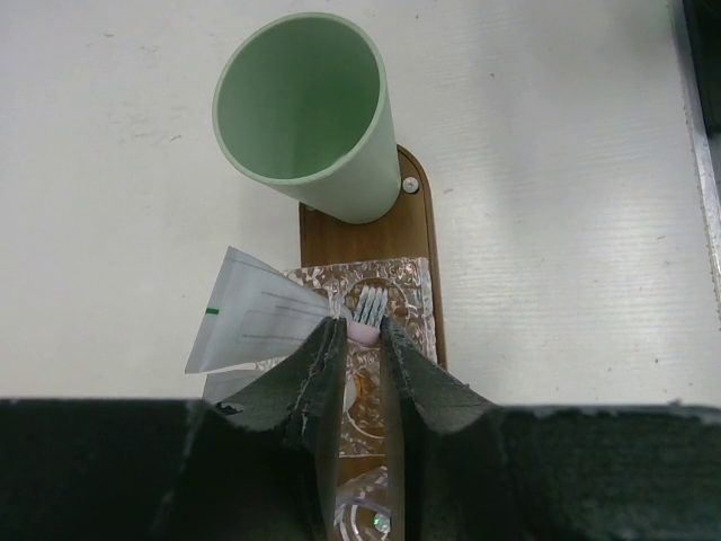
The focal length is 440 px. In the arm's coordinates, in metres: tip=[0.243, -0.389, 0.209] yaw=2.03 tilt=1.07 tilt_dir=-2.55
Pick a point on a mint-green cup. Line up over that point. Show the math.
Mint-green cup: at (304, 123)
Where the gripper would land: (361, 328)
Error right in the image ≈ -0.063 m
Error up in the image ≈ 0.136 m
Image right, in the arm's axes = (cos(yaw), sin(yaw)) = (cos(2.03), sin(2.03)) = (-0.443, 0.896)
Image up, in the arm's axes = (-sin(yaw), cos(yaw)) = (-0.896, -0.443)
Move = error right · image right + error up · image up = -0.063 · (-0.443, 0.896) + 0.136 · (-0.896, -0.443) = (-0.094, -0.117) m
New position = tip + move = (0.243, -0.389) + (-0.094, -0.117) = (0.149, -0.506) m
Distance to move = √((-0.094)² + (-0.117)²) = 0.150 m
Already lined up (within 0.02 m)? 0.150 ≥ 0.02, so no
